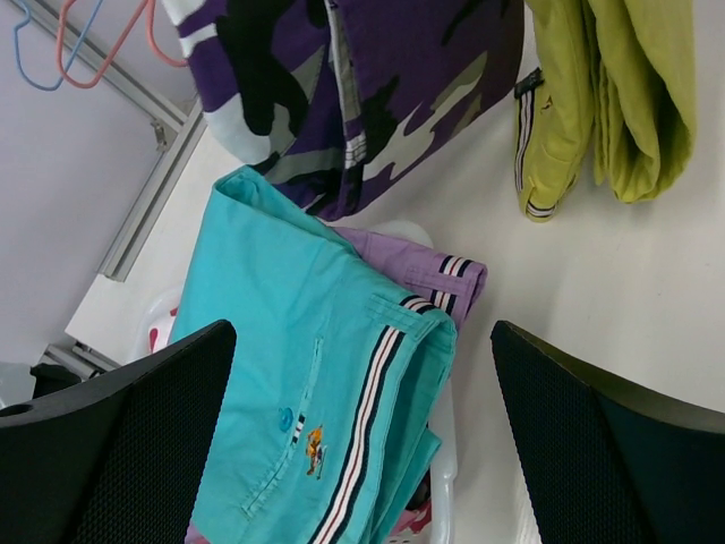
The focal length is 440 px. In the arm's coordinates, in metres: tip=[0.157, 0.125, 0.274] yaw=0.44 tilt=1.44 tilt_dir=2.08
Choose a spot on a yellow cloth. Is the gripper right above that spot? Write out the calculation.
Yellow cloth: at (617, 57)
Where the gripper would land: (530, 445)
Gap right in the image ~ 0.117 m
Gap up in the image ~ 0.154 m
Image right, in the arm's axes = (cos(yaw), sin(yaw)) = (cos(0.44), sin(0.44)) = (0.905, 0.426)
Image up, in the arm's axes = (-sin(yaw), cos(yaw)) = (-0.426, 0.905)
Move = gap right * image right + gap up * image up = 0.117 * (0.905, 0.426) + 0.154 * (-0.426, 0.905) = (0.040, 0.189) m
Target = tip + move = (0.157, 0.125) + (0.040, 0.189) = (0.197, 0.314) m
Distance to move = sqrt(0.040**2 + 0.189**2) = 0.193 m
Lined up (within 0.02 m)? 0.193 >= 0.02, so no
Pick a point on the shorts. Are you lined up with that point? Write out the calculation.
Shorts: at (343, 356)
Where the gripper would land: (530, 445)
Gap right in the image ~ -0.072 m
Gap up in the image ~ 0.035 m
Image right, in the arm's axes = (cos(yaw), sin(yaw)) = (cos(0.44), sin(0.44)) = (0.905, 0.426)
Image up, in the arm's axes = (-sin(yaw), cos(yaw)) = (-0.426, 0.905)
Move = gap right * image right + gap up * image up = -0.072 * (0.905, 0.426) + 0.035 * (-0.426, 0.905) = (-0.080, 0.001) m
Target = tip + move = (0.157, 0.125) + (-0.080, 0.001) = (0.077, 0.126) m
Distance to move = sqrt((-0.080)**2 + 0.001**2) = 0.080 m
Lined up (within 0.02 m)? 0.080 >= 0.02, so no
